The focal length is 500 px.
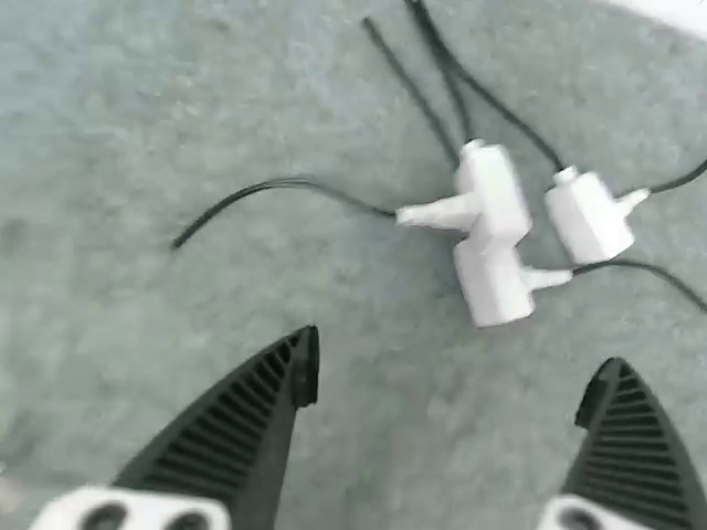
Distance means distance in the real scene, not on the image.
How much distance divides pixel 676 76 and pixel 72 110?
37.2 centimetres

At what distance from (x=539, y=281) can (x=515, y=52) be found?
0.144 m

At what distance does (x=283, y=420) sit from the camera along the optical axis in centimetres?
10.3

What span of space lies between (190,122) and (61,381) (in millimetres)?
139

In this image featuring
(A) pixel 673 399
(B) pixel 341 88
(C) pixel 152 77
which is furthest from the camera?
(A) pixel 673 399

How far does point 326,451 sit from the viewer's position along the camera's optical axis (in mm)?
261

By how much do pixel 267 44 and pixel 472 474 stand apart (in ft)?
0.859

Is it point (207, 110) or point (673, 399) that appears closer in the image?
point (207, 110)

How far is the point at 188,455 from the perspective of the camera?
3.34 inches

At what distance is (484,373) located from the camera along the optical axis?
287mm

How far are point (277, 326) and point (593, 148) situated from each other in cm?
22.7

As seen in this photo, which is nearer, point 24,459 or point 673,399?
point 24,459

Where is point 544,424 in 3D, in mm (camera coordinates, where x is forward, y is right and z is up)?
(295, 105, -94)

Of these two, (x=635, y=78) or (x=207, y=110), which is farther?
(x=635, y=78)

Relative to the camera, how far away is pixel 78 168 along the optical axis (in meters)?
0.239

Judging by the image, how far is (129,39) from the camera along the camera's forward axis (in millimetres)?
250

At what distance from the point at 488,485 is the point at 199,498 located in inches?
9.59

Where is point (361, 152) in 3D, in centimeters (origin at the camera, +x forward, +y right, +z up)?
(27.8, -0.2, 6.3)

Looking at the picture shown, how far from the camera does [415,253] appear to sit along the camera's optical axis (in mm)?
282

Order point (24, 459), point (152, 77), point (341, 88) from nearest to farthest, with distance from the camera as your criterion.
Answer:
1. point (24, 459)
2. point (152, 77)
3. point (341, 88)

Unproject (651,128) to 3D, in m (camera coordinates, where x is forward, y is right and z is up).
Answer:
(0.332, 0.190, 0.091)

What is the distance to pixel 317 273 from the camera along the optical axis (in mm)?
266

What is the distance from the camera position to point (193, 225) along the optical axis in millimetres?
251
